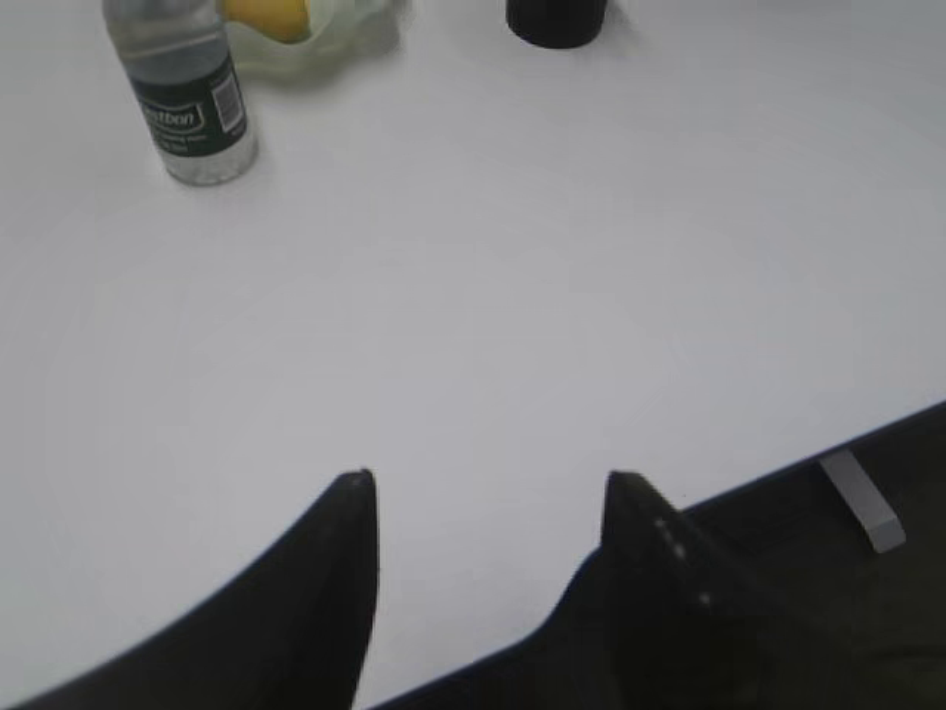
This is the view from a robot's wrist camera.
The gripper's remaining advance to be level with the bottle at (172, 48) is 31.6 centimeters.
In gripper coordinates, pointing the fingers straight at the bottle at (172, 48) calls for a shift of 16.4 centimeters to the left and 7.6 centimeters up.
